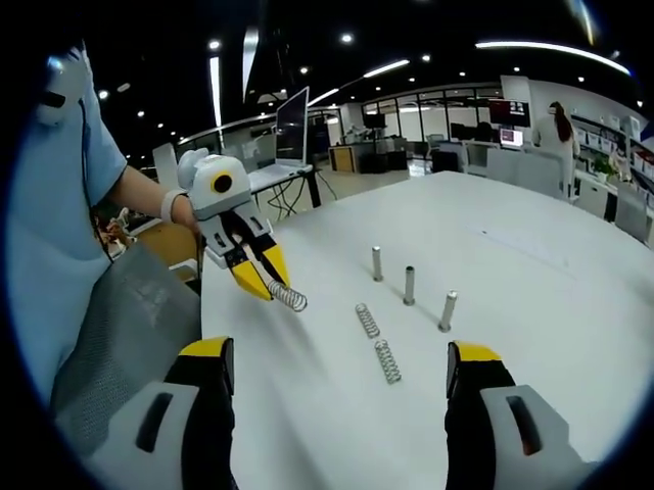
Where along the depth axis is the point at (363,234), counting from the camera, in centimetres? Leave out the unit. Answer: 49.5
Need to know the nearer one: the point at (215,112) or the point at (487,310). Answer: point at (487,310)
Need depth of the point at (514,252) from the camera. [centimetres] Leave out the unit. Answer: 32.5
